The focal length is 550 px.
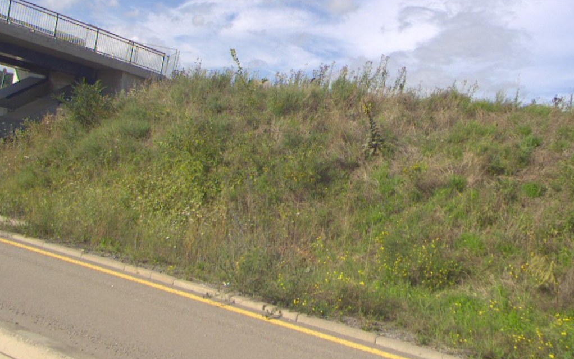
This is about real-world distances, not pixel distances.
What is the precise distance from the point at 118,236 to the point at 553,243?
7.52 metres

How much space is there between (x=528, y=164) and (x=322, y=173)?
4.51 metres

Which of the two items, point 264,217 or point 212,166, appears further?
point 212,166

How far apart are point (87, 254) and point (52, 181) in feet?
23.3

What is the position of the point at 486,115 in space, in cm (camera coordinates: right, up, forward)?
(525, 162, 1438)

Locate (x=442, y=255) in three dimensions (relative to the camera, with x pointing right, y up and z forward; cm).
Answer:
(252, -118, 884)

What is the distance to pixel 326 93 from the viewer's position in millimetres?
16469

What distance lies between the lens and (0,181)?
48.9 ft

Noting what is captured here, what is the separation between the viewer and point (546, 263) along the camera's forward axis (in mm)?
8245

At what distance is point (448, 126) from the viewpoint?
14.0m

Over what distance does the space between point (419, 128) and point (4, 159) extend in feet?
42.8

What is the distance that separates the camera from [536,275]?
323 inches

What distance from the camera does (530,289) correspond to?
8.06 meters

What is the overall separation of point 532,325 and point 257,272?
355cm

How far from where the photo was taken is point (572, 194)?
29.0 feet

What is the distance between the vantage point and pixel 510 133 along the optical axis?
13227 millimetres

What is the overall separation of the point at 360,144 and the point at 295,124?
2.74m

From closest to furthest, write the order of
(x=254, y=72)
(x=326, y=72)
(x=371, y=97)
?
(x=371, y=97) < (x=326, y=72) < (x=254, y=72)

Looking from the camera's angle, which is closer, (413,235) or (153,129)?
(413,235)

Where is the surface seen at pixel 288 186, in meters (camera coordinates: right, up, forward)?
(0.06, -0.15, 11.96)

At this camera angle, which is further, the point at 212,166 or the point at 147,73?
the point at 147,73

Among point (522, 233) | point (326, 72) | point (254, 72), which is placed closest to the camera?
point (522, 233)

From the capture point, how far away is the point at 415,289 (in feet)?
27.0
